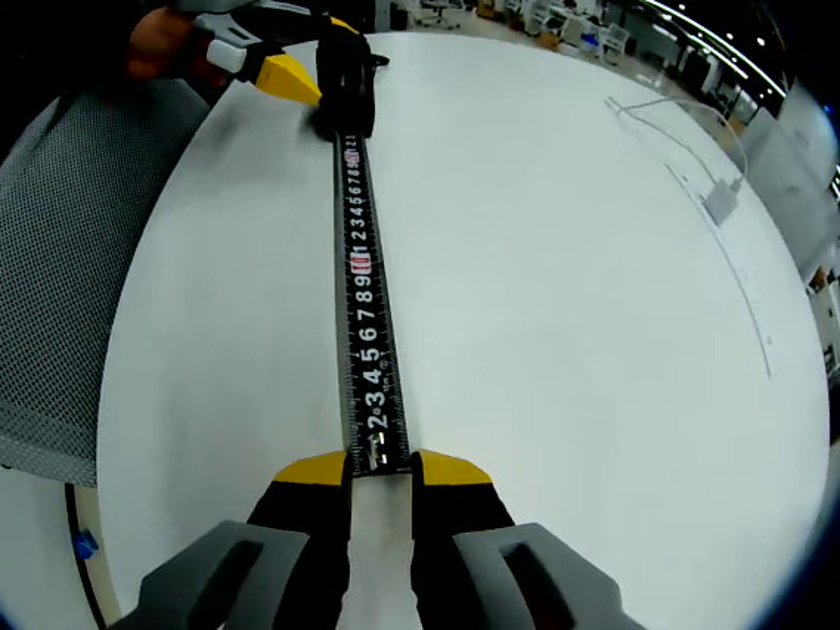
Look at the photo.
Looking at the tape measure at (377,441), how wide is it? about 0.8 in
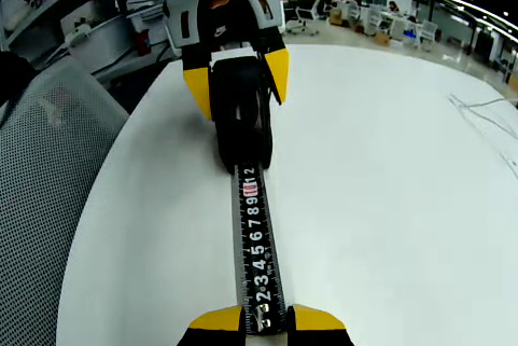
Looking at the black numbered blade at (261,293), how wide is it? about 1.0 in
